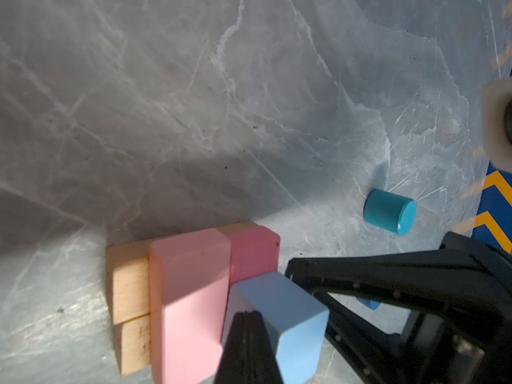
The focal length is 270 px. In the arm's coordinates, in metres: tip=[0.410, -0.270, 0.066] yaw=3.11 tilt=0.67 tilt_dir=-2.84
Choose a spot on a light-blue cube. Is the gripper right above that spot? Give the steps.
Light-blue cube: at (282, 313)
Spot straight below the gripper: (216, 297)
Error right in the image: about 0.016 m
Error up in the image: about 0.000 m
Image right, in the arm's axes = (cos(yaw), sin(yaw)) = (cos(3.11), sin(3.11)) = (-1.000, 0.032)
Image up, in the arm's axes = (-sin(yaw), cos(yaw)) = (-0.032, -1.000)
Move = error right * image right + error up * image up = 0.016 * (-1.000, 0.032) + 0.000 * (-0.032, -1.000) = (-0.016, 0.001) m
Target = tip + move = (0.410, -0.270) + (-0.016, 0.001) = (0.394, -0.269) m
Length of the move = sqrt((-0.016)^2 + 0.001^2) = 0.016 m
Lined up (within 0.02 m)? 0.016 < 0.02, so yes
